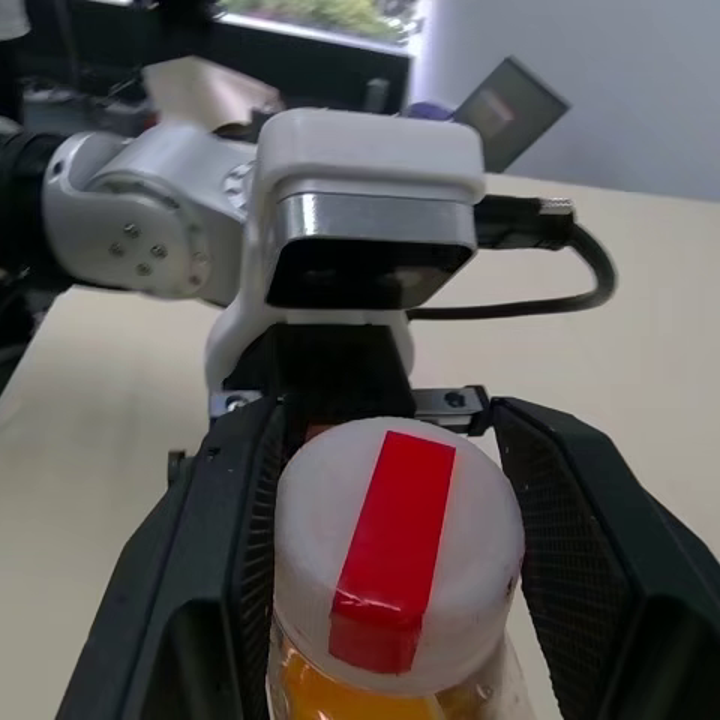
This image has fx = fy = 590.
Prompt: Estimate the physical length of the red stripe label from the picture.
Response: 3.3 centimeters

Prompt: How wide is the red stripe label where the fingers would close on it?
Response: 1.1 centimeters

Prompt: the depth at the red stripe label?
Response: 7.2 centimeters

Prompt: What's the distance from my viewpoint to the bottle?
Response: 7.9 centimeters

